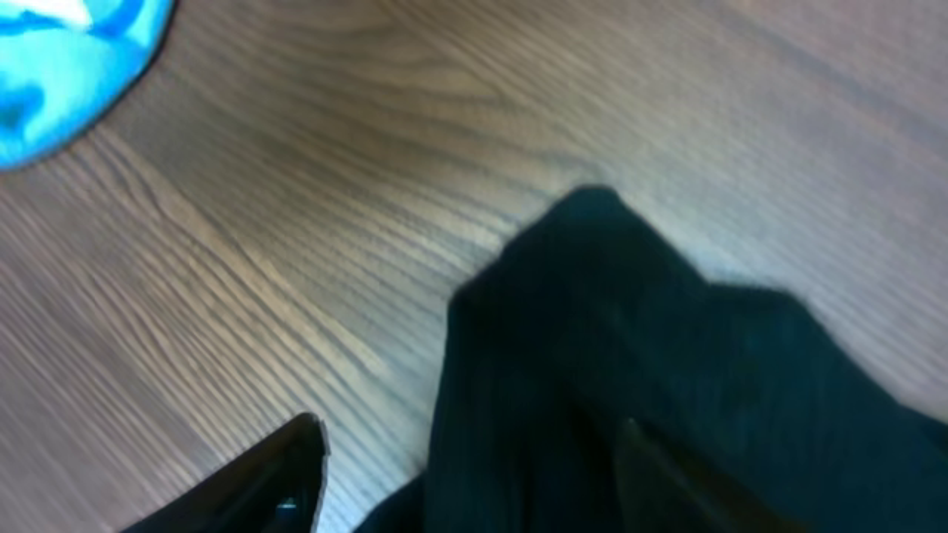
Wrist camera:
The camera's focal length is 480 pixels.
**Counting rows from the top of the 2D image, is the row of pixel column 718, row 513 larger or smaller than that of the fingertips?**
Larger.

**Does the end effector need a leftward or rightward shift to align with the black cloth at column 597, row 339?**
Right.

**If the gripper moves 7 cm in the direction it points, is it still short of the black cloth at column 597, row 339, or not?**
Yes.

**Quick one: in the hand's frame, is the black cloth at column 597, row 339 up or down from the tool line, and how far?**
3.2 cm down.

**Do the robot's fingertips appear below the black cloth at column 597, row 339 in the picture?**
Yes.

